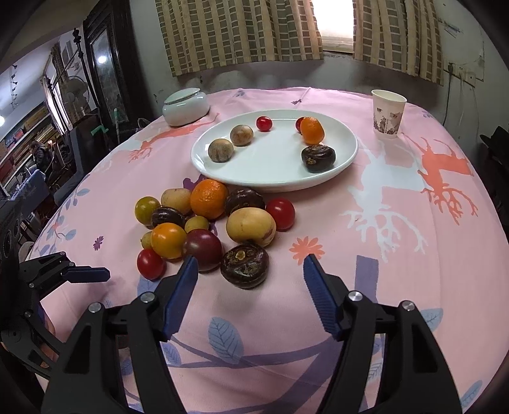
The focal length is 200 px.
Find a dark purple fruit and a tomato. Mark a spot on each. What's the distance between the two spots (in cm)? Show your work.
Dark purple fruit: pixel (246, 197), depth ~ 19.4 cm
Tomato: pixel (282, 210), depth ~ 19.2 cm
Offset across the image ~ 3.7 cm
Depth offset = 19.4 - 19.2 = 0.2 cm
Total distance = sqrt(offset across the image**2 + depth offset**2) = sqrt(3.7**2 + 0.2**2) = 3.7 cm
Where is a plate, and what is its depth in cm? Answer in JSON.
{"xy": [269, 166], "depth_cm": 27.6}
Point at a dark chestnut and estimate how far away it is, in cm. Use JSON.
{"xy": [244, 265], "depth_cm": 15.7}
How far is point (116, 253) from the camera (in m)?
0.216
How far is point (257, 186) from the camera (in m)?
0.201
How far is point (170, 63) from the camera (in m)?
0.920
